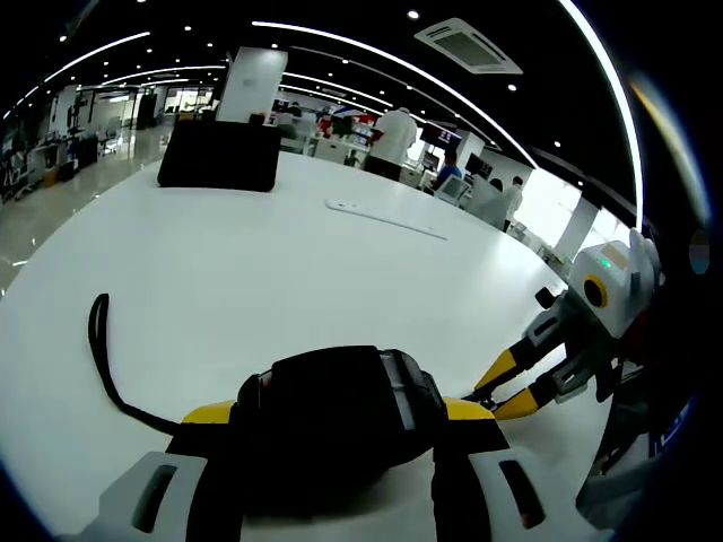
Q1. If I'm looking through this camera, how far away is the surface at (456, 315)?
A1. 0.28 metres

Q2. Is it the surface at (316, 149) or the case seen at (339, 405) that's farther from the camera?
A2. the surface at (316, 149)

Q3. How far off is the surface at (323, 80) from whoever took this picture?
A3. 4.50 metres

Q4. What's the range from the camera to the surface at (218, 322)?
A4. 0.16 metres

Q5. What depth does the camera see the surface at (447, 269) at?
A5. 0.39 metres

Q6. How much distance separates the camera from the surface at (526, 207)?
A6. 4.34 metres

